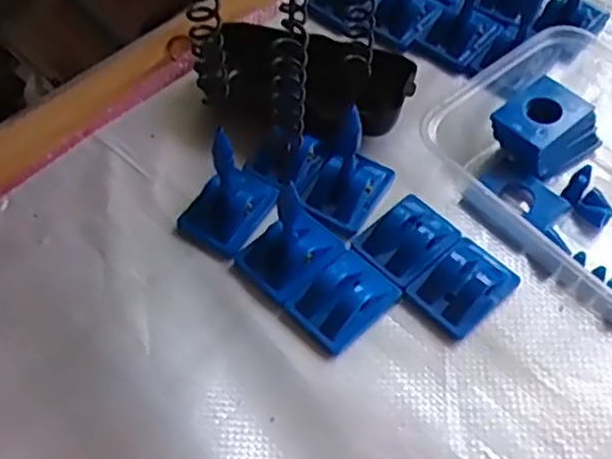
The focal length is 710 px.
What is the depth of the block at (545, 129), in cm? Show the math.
Edges: (504, 156), (587, 102)
Physical size ≈ 5.0 cm
Size in the image = √((587 − 504)² + (156 − 102)²) = 99 px
Depth = focal length × physical size / size in the image = 710 × 5.0 / 99 = 35.9 cm
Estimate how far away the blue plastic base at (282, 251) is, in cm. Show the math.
Edges: (248, 282), (318, 220)
Physical size ≈ 4.2 cm
Size in the image = √((318 − 248)² + (282 − 220)²) = 94 px
Depth = focal length × physical size / size in the image = 710 × 4.2 / 94 = 31.7 cm
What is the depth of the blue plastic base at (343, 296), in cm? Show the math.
Edges: (308, 334), (377, 269)
Physical size ≈ 4.3 cm
Size in the image = √((377 − 308)² + (334 − 269)²) = 95 px
Depth = focal length × physical size / size in the image = 710 × 4.3 / 95 = 32.1 cm
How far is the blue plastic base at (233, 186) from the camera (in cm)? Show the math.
Edges: (224, 131), (179, 234)
Physical size ≈ 5.3 cm
Size in the image = √((224 − 179)² + (234 − 131)²) = 112 px
Depth = focal length × physical size / size in the image = 710 × 5.3 / 112 = 33.6 cm
